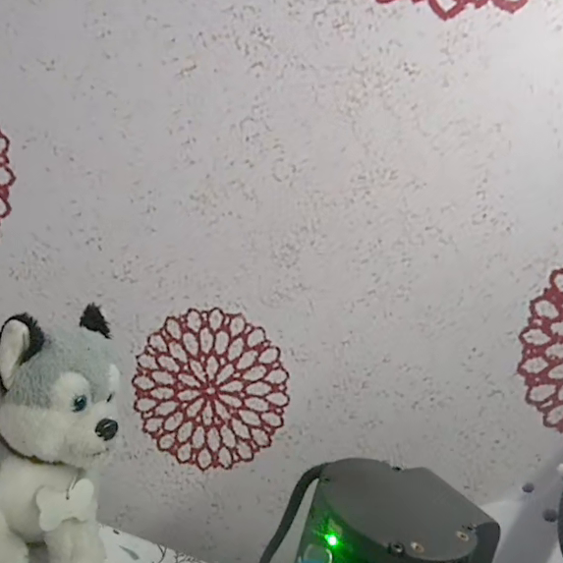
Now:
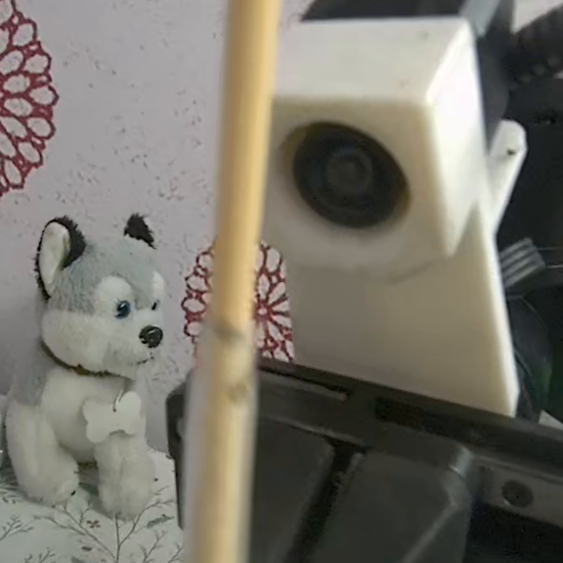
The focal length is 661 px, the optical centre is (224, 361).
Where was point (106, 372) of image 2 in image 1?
[61, 462]
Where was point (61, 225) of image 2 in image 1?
[21, 322]
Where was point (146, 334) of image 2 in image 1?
[102, 427]
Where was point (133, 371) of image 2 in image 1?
[87, 462]
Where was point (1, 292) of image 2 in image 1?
out of view
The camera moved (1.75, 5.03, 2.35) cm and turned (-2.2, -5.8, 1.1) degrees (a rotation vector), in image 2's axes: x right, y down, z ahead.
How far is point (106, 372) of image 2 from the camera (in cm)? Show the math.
Same point in image 1: (61, 462)
Lens distortion: small, but non-square pixels can throw off triangulation
Depth ≈ 55.0 cm
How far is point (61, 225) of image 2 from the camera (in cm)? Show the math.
Same point in image 1: (21, 322)
Lens distortion: small, but non-square pixels can throw off triangulation
Depth ≈ 51.4 cm
